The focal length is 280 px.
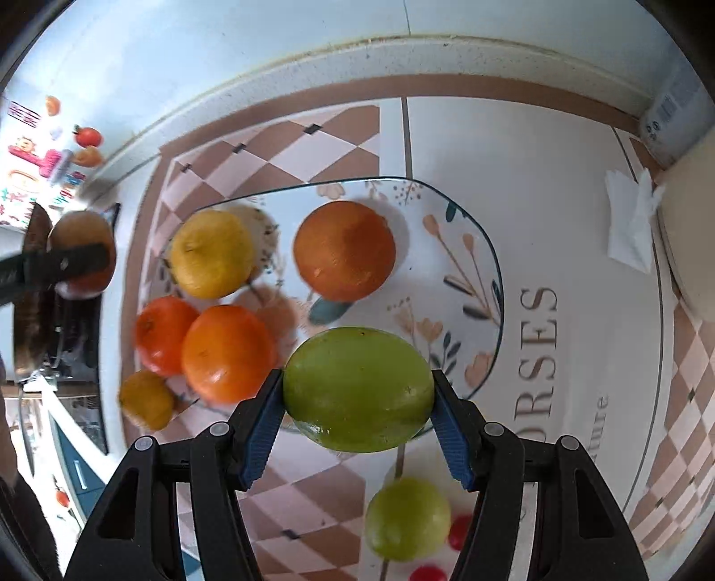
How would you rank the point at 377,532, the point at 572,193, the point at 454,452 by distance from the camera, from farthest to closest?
the point at 572,193, the point at 377,532, the point at 454,452

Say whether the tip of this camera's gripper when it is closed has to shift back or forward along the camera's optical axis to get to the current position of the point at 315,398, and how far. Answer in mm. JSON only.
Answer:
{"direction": "back", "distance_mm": 40}

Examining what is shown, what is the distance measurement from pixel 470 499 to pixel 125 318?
0.397m

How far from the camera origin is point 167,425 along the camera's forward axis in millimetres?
197

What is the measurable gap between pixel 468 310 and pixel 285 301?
0.120 metres

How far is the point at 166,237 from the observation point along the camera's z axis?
0.243m

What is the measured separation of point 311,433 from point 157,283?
25.2 cm

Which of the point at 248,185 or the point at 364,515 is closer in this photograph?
the point at 364,515

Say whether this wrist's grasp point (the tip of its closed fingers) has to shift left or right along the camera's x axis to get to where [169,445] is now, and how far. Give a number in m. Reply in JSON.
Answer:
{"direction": "left", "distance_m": 0.061}

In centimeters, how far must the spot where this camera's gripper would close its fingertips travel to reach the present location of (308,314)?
6.8

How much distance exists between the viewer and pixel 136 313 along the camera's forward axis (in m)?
0.244

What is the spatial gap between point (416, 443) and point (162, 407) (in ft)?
0.693

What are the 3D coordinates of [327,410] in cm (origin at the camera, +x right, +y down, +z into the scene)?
(-0.9, 3.6, 8.8)

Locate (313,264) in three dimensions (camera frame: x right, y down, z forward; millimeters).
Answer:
(-21, -19, 133)

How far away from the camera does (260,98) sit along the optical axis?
223mm

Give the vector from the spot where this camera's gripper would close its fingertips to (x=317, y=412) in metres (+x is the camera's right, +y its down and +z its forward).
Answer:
(-0.014, 0.001, -0.040)

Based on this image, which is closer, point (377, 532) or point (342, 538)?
point (377, 532)

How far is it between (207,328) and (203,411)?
0.111 meters

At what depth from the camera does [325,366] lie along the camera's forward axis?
0.296 feet

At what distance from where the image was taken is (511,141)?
0.167 meters

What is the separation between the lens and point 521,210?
6.33 inches

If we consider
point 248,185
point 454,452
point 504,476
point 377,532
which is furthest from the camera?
point 248,185

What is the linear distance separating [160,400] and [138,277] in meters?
0.158

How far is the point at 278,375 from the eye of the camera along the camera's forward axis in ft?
0.342

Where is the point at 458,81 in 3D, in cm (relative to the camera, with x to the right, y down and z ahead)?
(9.7, -20.9, 18.2)

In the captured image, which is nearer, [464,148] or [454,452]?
[454,452]

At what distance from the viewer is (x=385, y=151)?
0.191 meters
